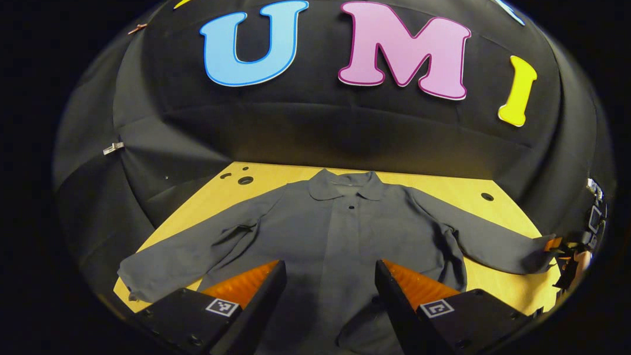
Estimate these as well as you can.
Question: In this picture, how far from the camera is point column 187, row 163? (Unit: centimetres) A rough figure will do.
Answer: 68

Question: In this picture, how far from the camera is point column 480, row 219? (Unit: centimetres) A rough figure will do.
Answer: 31

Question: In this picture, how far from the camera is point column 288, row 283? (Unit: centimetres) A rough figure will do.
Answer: 27

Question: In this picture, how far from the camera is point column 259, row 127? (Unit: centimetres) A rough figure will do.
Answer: 57

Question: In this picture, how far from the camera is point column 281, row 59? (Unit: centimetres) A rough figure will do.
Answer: 39

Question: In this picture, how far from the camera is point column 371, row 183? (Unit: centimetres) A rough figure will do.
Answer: 55

